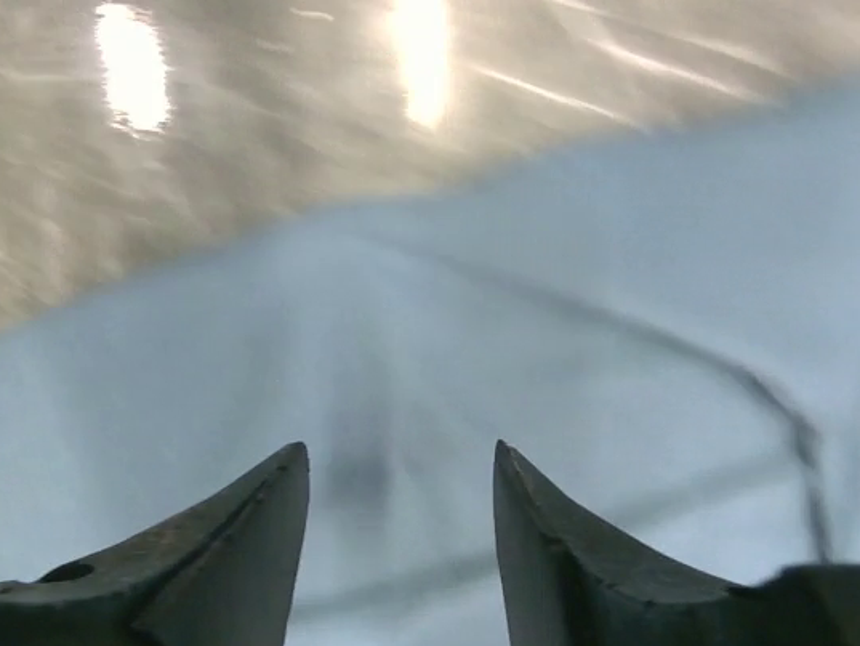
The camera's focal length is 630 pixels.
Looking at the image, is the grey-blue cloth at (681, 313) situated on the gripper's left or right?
right
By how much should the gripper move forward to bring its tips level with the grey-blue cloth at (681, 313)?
107 mm
